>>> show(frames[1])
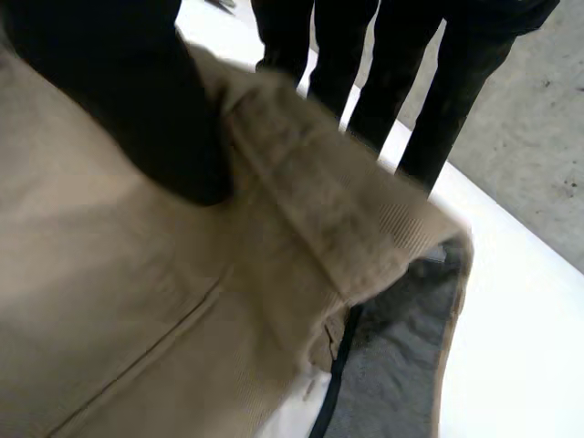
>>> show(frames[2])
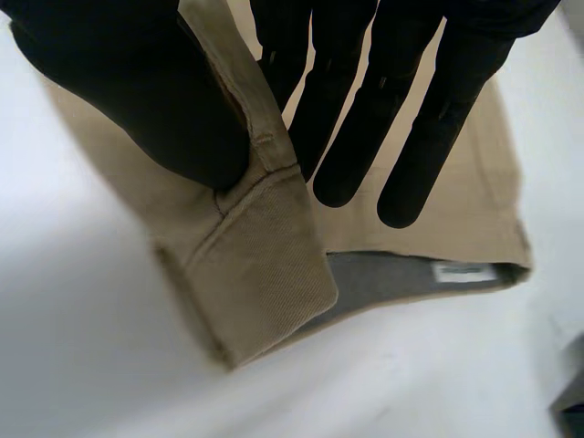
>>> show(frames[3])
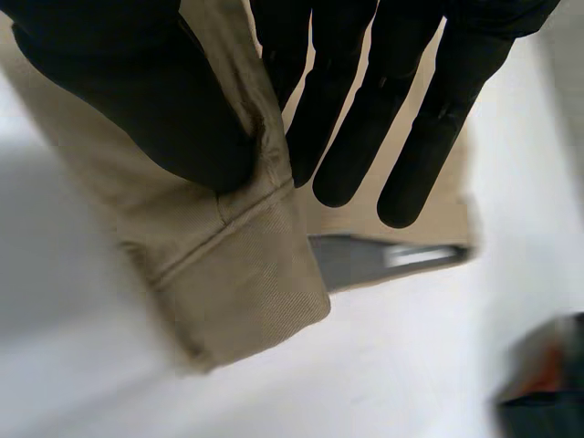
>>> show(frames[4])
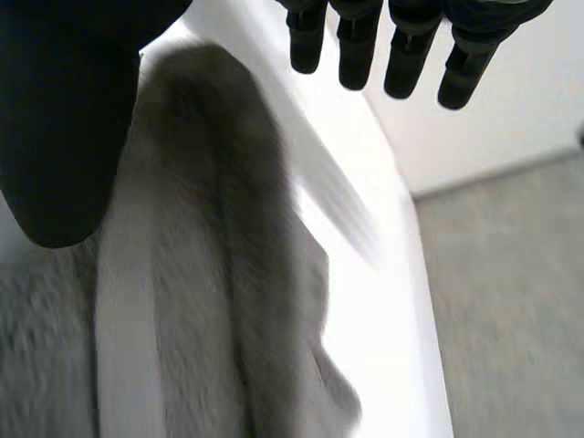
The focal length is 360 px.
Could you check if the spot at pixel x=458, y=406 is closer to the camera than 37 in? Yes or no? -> yes
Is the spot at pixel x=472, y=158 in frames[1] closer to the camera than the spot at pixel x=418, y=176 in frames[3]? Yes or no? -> no
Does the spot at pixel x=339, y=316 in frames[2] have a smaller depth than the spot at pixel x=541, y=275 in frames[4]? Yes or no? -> yes
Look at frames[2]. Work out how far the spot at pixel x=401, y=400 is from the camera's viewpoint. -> about 9.3 in
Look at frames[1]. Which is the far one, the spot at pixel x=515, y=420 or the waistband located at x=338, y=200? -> the spot at pixel x=515, y=420
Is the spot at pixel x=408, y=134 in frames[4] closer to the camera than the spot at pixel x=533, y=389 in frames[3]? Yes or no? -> no
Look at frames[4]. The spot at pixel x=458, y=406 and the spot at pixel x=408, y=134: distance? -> about 20.3 in
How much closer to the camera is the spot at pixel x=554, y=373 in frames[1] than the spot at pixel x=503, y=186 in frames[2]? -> 4.1 in
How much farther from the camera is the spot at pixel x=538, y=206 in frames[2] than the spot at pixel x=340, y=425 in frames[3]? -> 5.5 in
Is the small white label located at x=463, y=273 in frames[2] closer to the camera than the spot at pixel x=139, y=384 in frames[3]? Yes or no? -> no
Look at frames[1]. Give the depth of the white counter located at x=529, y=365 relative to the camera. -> about 9.3 in
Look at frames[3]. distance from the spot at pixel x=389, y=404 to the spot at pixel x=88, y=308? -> about 8.3 in
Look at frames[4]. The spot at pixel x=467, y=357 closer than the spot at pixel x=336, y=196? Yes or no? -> no
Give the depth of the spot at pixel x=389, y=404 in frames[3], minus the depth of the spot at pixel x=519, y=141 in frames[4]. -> -19.3 in
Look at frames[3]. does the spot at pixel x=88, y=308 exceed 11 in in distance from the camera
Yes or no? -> no
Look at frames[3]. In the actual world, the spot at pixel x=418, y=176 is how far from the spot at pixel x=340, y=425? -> about 7.3 in
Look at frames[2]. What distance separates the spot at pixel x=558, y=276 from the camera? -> about 13.8 in
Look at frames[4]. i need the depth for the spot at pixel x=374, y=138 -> about 26.0 in
